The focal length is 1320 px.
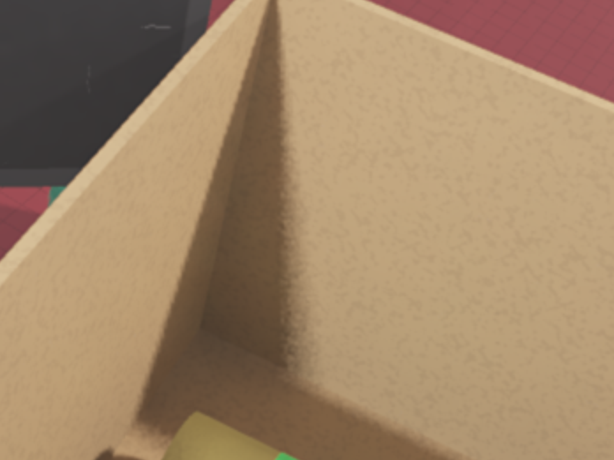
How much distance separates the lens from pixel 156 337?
0.578 m

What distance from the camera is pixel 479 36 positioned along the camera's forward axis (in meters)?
0.883

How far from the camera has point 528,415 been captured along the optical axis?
601 mm

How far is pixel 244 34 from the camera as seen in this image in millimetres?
500

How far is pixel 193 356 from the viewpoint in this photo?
0.644m

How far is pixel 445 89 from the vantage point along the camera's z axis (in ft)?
1.666

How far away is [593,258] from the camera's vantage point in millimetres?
530

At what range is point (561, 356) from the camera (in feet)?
1.872
